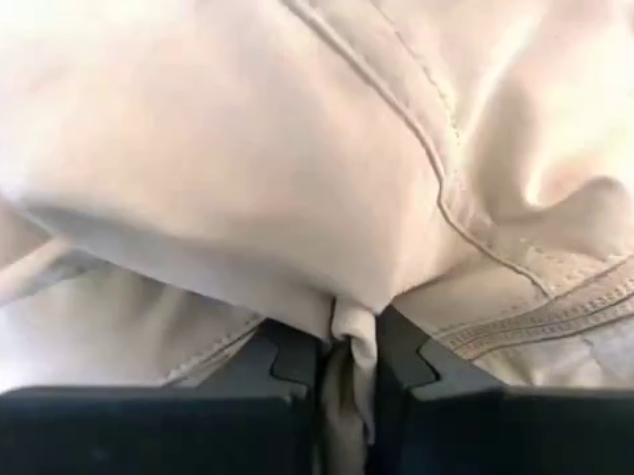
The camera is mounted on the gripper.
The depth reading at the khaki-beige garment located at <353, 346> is 8 centimetres.
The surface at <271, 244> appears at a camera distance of 9 centimetres.
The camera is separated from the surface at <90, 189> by 8 centimetres.
